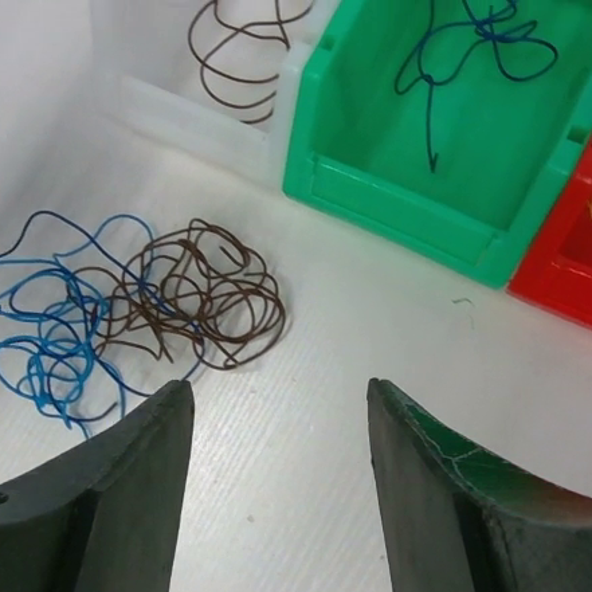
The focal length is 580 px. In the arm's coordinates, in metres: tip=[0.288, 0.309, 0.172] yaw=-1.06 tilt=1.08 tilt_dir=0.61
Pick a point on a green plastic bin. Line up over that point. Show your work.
Green plastic bin: pixel (481, 184)
Going straight down, the gripper lands at: (337, 412)
Gap right in the image ≈ 0.080 m
Gap up in the image ≈ 0.119 m
Image right, in the arm's axes = (cos(yaw), sin(yaw)) = (cos(-1.06), sin(-1.06)) = (0.489, -0.872)
Image up, in the arm's axes = (-sin(yaw), cos(yaw)) = (0.872, 0.489)
Move = gap right × image right + gap up × image up = 0.080 × (0.489, -0.872) + 0.119 × (0.872, 0.489) = (0.143, -0.012) m
New position = tip + move = (0.288, 0.309) + (0.143, -0.012) = (0.431, 0.297) m
Distance to move = √(0.143² + (-0.012)²) = 0.144 m
Lined up before the move (within 0.02 m)? 0.144 ≥ 0.02, so no
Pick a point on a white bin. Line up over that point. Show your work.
White bin: pixel (153, 90)
Going straight down, the gripper lands at: (337, 412)
Gap right in the image ≈ -0.090 m
Gap up in the image ≈ 0.169 m
Image right, in the arm's axes = (cos(yaw), sin(yaw)) = (cos(-1.06), sin(-1.06)) = (0.489, -0.872)
Image up, in the arm's axes = (-sin(yaw), cos(yaw)) = (0.872, 0.489)
Move = gap right × image right + gap up × image up = -0.090 × (0.489, -0.872) + 0.169 × (0.872, 0.489) = (0.103, 0.161) m
New position = tip + move = (0.288, 0.309) + (0.103, 0.161) = (0.391, 0.470) m
Distance to move = √(0.103² + 0.161²) = 0.191 m
Lined up before the move (within 0.02 m)? 0.191 ≥ 0.02, so no
